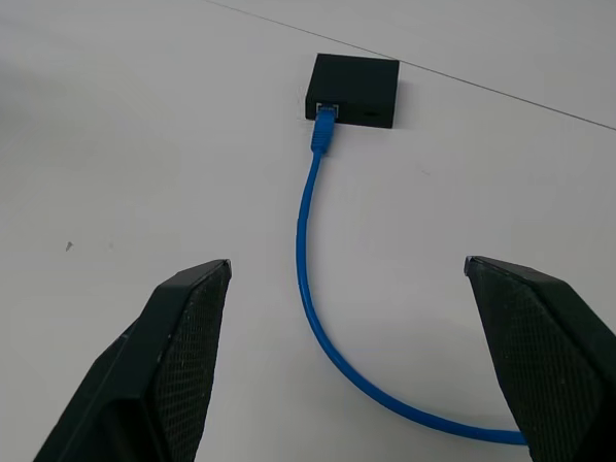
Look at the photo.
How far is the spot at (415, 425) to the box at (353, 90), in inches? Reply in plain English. The direct distance between the spot at (415, 425) and the box at (353, 90) works out to 8 in.
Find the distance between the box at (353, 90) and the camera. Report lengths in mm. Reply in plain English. The box at (353, 90) appears at a camera distance of 269 mm.
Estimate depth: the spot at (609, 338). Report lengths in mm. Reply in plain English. Looking through the camera, the spot at (609, 338) is about 63 mm away.
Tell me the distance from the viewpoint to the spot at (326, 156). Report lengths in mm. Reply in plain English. The range from the camera to the spot at (326, 156) is 268 mm.
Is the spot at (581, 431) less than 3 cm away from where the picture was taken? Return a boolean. false
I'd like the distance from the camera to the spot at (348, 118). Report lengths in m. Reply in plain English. The z-distance from the camera to the spot at (348, 118) is 0.27 m.
